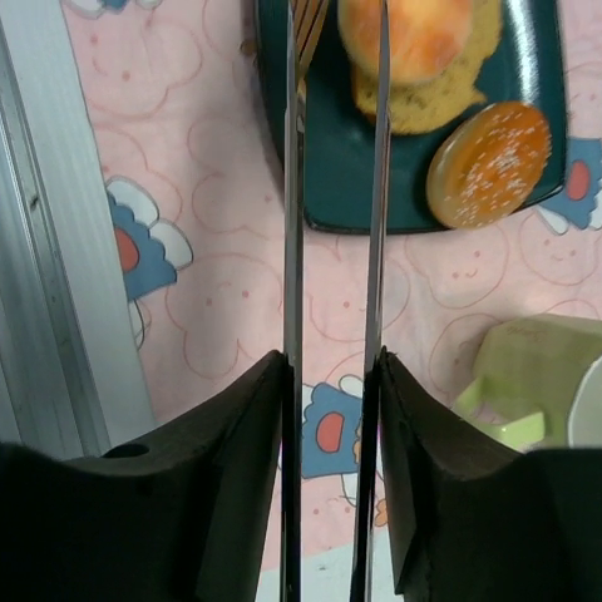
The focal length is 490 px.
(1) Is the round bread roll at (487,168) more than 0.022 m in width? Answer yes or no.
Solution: Yes
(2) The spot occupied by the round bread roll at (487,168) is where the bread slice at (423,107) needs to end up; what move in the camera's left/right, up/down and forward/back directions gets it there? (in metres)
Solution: 0.032 m to the right; 0.036 m down; 0.009 m back
